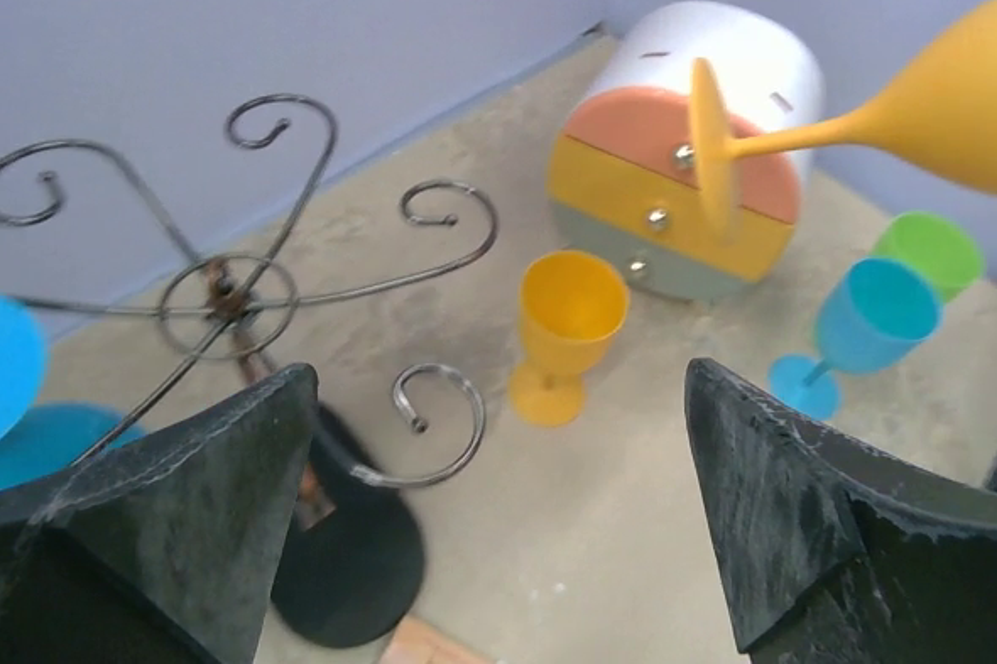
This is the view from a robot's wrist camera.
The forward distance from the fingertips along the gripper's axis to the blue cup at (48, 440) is 0.056 m.
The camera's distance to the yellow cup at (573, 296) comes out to 0.554 m.
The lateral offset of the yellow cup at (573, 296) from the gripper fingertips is 0.042 m to the right.
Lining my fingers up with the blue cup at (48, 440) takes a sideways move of 0.207 m to the left.
